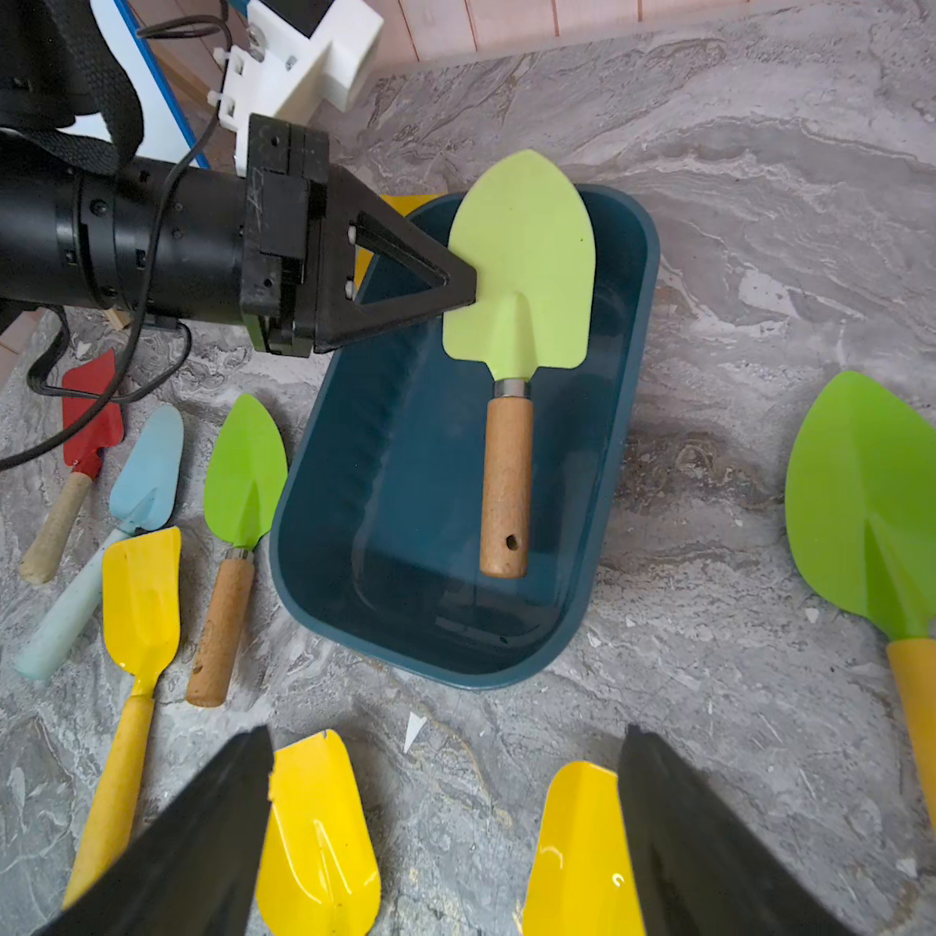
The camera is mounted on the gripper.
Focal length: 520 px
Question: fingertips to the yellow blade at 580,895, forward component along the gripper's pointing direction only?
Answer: 2.4 inches

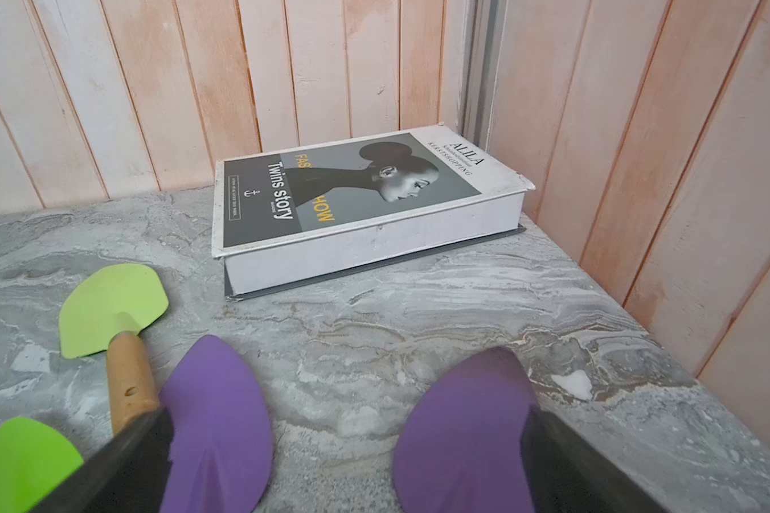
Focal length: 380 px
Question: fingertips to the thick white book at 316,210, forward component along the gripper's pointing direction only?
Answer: 9.1 inches

